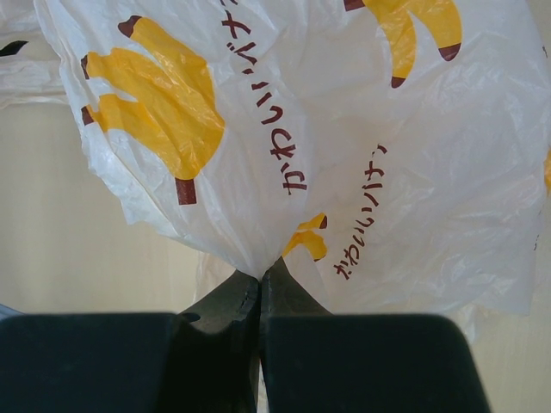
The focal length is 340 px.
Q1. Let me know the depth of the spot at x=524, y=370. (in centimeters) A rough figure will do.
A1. 27

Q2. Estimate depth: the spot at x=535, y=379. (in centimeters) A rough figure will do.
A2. 27

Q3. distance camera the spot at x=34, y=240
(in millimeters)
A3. 511

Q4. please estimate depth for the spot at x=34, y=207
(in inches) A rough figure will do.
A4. 20

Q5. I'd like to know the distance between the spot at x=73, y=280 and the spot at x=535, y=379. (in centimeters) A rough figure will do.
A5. 55

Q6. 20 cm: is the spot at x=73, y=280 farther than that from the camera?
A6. Yes.

